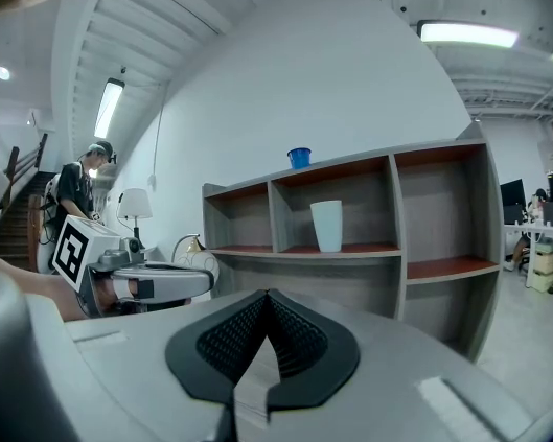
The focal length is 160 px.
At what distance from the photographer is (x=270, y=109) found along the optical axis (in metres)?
0.590

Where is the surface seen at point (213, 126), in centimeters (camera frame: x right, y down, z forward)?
(-35.2, -53.2, 77.2)

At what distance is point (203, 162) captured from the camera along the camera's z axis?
2.657 feet

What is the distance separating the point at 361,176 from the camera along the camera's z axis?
0.433m

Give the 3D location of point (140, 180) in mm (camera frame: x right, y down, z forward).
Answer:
(-1572, -464, 1446)

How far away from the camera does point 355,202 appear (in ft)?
1.459

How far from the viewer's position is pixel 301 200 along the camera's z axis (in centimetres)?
52.8

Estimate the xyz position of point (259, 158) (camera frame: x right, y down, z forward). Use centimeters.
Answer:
(-6.8, -25.9, 62.0)

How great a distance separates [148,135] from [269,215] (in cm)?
192.9

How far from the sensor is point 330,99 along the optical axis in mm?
466

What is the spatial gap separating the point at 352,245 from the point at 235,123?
29.03 inches

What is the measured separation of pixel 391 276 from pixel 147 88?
275.5cm

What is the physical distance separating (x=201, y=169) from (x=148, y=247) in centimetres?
109.7

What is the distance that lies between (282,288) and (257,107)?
0.782 metres

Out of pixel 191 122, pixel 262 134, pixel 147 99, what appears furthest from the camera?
pixel 147 99

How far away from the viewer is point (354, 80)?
416 millimetres

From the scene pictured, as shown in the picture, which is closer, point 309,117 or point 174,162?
point 309,117

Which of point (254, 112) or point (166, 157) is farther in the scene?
point (166, 157)

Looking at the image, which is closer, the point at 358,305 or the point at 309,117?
the point at 358,305

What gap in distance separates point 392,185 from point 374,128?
239 mm

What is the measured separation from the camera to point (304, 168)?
0.384 metres

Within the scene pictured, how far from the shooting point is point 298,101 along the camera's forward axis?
527mm

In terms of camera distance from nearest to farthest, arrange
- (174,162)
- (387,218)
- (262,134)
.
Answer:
(387,218) → (262,134) → (174,162)
